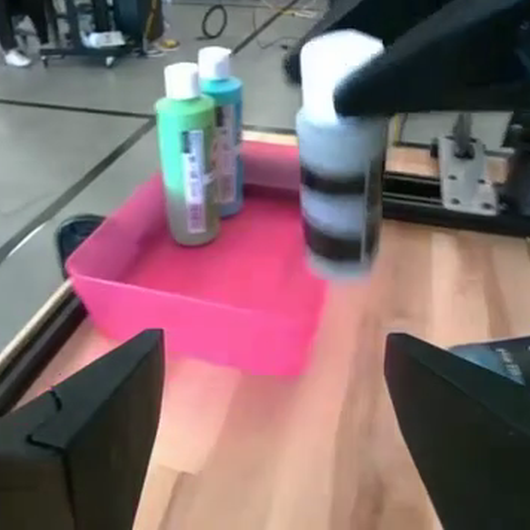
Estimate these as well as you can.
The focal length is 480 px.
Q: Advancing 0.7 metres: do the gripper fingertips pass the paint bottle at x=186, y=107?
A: yes
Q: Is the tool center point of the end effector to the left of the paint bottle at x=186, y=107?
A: no
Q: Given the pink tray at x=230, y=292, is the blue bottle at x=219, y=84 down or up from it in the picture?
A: up
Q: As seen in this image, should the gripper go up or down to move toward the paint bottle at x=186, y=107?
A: up
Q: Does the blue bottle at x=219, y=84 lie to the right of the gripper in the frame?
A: no
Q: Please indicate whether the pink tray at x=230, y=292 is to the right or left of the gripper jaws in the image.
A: left
